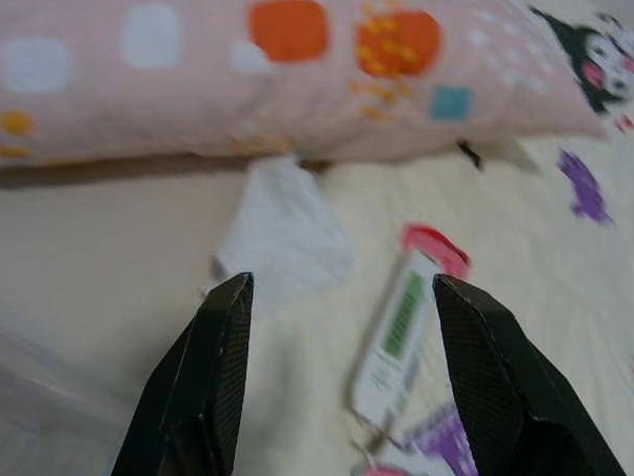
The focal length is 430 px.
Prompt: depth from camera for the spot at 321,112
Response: Seen from the camera, the spot at 321,112 lies at a depth of 31.2cm.

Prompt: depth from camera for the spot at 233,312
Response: Seen from the camera, the spot at 233,312 lies at a depth of 9.0cm.

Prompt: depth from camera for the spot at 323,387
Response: Seen from the camera, the spot at 323,387 lies at a depth of 28.8cm.

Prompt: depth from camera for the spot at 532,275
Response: Seen from the camera, the spot at 532,275 lies at a depth of 41.2cm.

